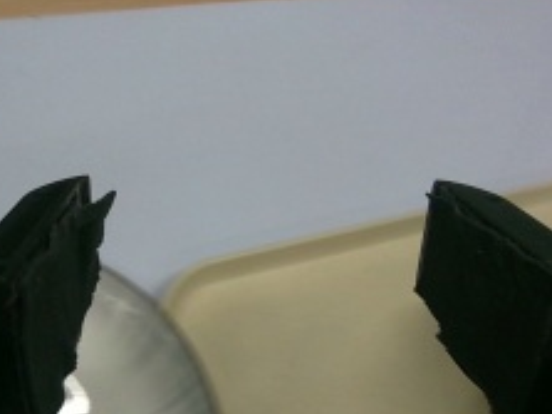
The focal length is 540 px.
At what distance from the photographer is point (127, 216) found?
0.269 metres

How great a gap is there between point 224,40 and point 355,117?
110 millimetres

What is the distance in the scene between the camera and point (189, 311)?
240 mm

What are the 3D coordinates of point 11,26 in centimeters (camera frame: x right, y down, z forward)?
(-18.2, -12.4, 34.7)

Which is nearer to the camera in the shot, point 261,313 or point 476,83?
point 261,313

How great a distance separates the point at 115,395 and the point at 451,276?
0.510ft

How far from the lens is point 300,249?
0.881 ft

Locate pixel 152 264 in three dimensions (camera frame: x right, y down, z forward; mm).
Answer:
(-60, 28, 255)

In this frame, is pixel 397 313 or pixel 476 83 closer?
pixel 397 313

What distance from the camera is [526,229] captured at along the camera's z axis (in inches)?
3.40

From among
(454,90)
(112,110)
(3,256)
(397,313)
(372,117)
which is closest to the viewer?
(3,256)

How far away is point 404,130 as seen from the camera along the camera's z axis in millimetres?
361

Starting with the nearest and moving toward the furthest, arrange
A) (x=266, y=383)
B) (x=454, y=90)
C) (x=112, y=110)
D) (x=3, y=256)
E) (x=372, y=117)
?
(x=3, y=256), (x=266, y=383), (x=112, y=110), (x=372, y=117), (x=454, y=90)

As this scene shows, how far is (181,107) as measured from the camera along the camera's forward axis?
330mm

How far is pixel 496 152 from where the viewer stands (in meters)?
0.366

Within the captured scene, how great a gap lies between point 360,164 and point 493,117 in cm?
12.1

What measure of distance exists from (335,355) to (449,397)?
0.170 ft

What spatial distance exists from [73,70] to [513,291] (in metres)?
0.315

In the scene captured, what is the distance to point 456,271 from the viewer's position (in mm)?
95

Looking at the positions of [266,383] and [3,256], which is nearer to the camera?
[3,256]

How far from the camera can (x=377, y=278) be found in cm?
27.6

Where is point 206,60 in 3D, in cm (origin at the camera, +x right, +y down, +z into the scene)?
(-4.8, -10.1, 36.6)
